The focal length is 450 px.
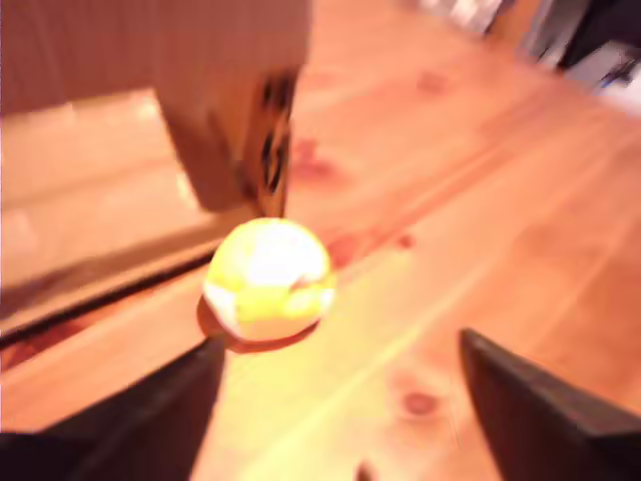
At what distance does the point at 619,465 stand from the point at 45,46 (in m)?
0.162

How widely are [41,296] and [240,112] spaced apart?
0.124m

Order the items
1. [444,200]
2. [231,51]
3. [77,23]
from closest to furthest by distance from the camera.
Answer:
[77,23] → [231,51] → [444,200]

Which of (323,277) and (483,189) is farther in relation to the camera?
(483,189)

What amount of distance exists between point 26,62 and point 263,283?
108 millimetres

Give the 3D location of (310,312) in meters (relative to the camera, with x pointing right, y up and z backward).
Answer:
(-0.006, -0.030, -0.199)

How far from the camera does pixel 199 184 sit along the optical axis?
0.807ft

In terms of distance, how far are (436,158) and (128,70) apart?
0.244 metres

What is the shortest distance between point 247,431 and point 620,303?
0.719 feet

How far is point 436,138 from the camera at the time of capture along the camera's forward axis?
0.360 metres

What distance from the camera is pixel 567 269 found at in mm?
275

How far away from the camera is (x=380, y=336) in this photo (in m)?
0.222

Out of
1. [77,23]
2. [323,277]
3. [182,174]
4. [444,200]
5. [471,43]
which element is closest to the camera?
[77,23]

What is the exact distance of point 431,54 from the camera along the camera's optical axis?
480 millimetres

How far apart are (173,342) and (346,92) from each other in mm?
273

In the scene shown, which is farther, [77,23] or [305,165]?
[305,165]

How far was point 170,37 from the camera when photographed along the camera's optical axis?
14.7cm

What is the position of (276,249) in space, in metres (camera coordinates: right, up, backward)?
(-0.020, -0.002, -0.193)

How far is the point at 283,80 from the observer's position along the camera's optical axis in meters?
0.191

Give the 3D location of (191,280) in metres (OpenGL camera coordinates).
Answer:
(-0.067, -0.018, -0.229)

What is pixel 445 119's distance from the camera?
15.16 inches

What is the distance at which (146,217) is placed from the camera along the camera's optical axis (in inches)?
8.93
